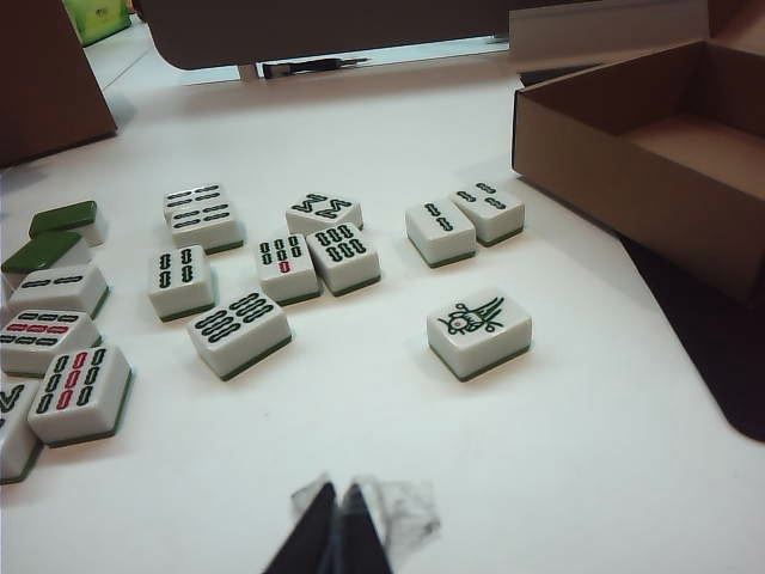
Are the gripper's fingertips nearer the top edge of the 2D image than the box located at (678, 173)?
No
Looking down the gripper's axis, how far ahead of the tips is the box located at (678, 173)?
212 millimetres
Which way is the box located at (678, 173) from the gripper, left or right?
Right
